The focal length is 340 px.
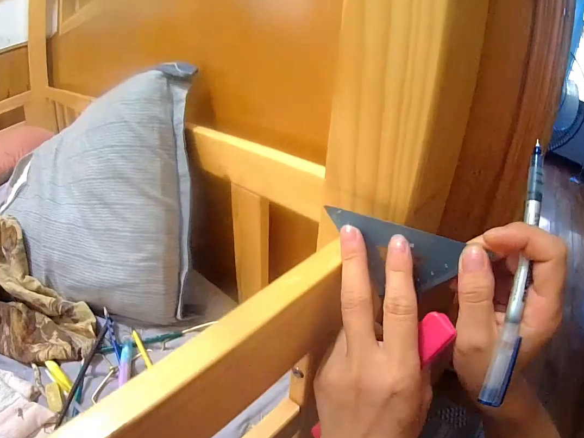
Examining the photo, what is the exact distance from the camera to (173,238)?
46.4 centimetres

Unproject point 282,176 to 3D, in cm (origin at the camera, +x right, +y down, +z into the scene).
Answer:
(-1.1, -4.9, 38.5)

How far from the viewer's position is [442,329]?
17.3 cm

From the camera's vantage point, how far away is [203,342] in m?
0.15

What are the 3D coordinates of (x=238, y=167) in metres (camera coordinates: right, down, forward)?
(-0.069, -0.067, 0.428)

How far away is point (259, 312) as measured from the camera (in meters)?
0.17

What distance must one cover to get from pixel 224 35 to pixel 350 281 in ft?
1.39

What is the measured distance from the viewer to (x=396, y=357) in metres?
0.16

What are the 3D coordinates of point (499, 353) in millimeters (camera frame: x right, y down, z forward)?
(110, 71, 143)

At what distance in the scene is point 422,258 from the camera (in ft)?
0.64

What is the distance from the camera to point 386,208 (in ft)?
0.70

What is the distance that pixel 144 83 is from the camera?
1.457 ft

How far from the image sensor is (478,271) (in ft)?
0.54
